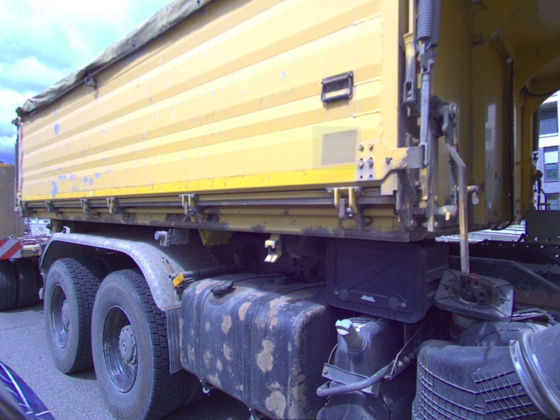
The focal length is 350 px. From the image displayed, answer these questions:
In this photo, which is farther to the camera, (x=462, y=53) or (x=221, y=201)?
(x=221, y=201)

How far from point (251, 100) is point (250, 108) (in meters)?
0.03

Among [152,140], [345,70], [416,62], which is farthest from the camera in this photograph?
[152,140]

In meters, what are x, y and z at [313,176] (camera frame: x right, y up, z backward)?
(0.16, 0.16, -1.70)

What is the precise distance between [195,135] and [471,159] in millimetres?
1406

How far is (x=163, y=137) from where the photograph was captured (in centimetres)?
170

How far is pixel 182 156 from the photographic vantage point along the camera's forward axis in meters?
2.04

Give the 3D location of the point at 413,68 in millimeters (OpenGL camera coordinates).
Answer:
(389, 403, -1008)

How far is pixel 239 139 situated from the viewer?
1.88 meters

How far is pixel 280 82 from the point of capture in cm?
141

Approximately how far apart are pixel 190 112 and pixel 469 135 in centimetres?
115

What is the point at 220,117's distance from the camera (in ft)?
6.39

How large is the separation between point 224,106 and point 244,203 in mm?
602

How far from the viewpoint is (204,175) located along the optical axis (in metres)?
1.96

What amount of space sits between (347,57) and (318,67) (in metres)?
0.22

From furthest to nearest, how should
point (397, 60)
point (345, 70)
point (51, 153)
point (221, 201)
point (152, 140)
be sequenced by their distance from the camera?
1. point (51, 153)
2. point (152, 140)
3. point (221, 201)
4. point (345, 70)
5. point (397, 60)

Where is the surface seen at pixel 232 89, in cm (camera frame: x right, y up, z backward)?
(-21, 51, -152)

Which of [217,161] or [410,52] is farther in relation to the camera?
[217,161]

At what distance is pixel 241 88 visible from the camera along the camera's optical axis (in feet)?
4.83

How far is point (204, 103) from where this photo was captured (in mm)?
1589

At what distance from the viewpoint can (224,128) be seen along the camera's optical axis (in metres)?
1.90

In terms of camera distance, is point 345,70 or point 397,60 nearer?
point 397,60

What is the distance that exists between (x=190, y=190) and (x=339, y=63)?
1129 mm
